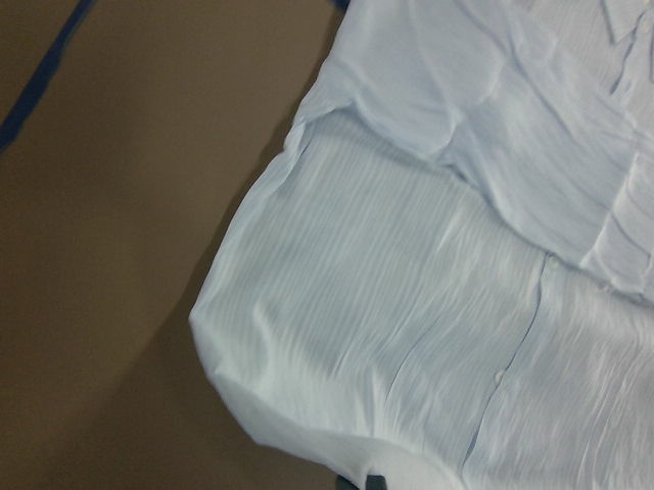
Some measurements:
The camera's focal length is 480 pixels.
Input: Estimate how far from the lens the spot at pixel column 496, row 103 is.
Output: 407mm
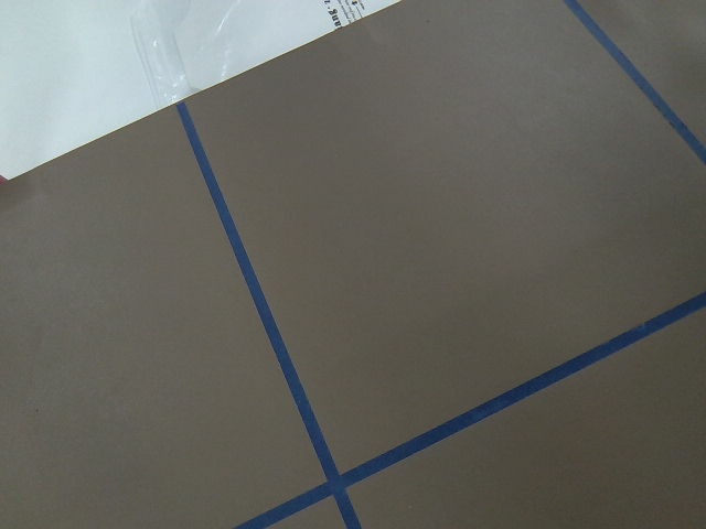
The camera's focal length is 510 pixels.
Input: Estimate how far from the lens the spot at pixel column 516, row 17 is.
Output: 516mm
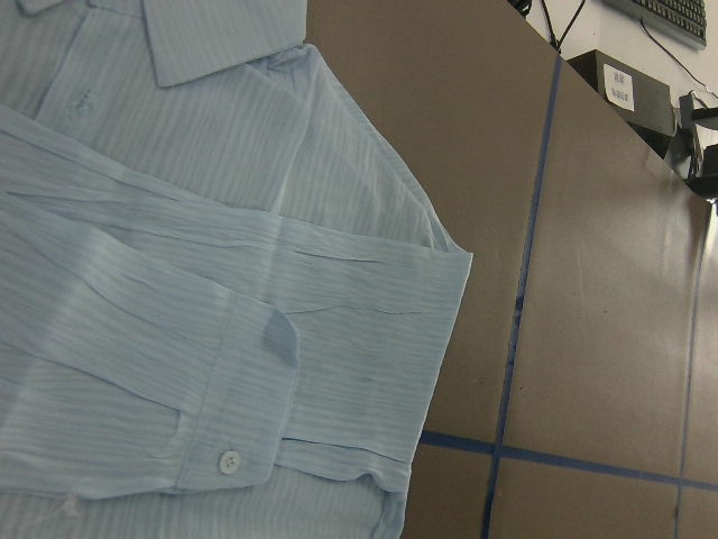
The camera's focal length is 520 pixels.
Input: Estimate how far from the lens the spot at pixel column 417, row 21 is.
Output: 415mm
